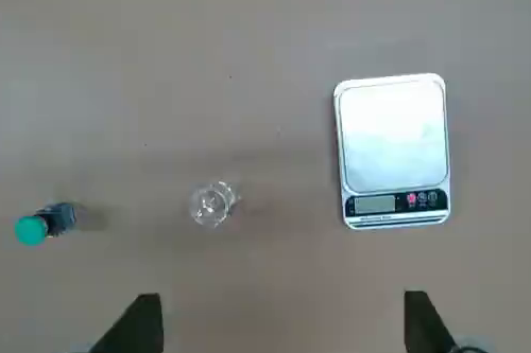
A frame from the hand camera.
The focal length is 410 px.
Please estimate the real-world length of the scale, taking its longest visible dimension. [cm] 20.3
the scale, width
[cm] 14.3
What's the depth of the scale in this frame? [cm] 53.2
